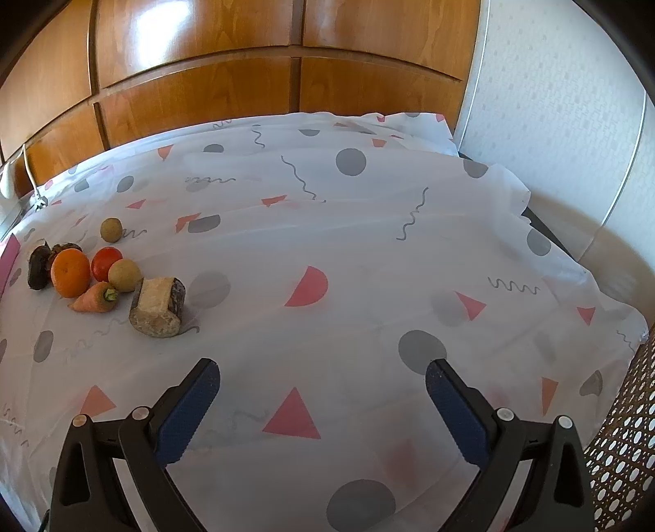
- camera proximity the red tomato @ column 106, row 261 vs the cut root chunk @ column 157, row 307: The cut root chunk.
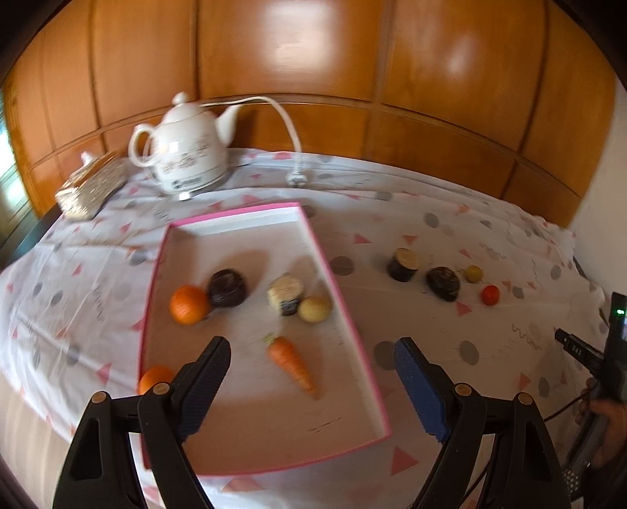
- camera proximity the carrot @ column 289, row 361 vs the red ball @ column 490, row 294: The carrot.
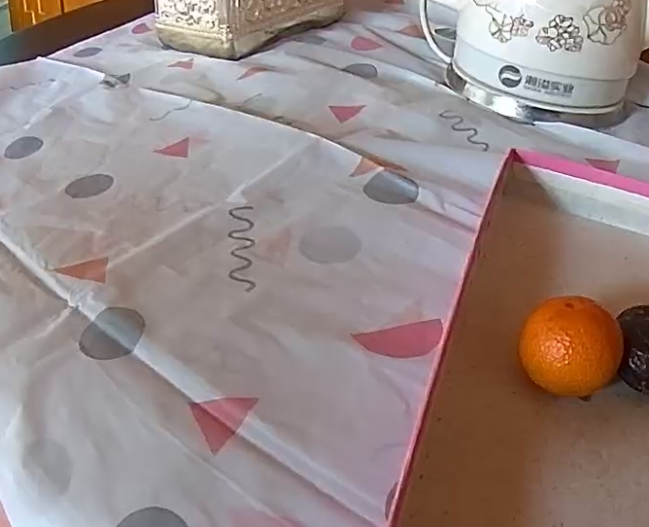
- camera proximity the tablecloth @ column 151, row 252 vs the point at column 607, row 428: The point at column 607, row 428.
